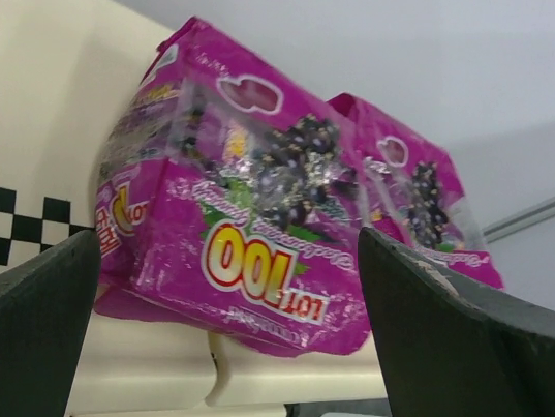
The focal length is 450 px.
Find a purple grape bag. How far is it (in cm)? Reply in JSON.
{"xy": [233, 206], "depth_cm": 19.5}
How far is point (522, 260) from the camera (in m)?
0.90
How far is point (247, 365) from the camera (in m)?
0.22
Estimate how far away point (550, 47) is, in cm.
57.3
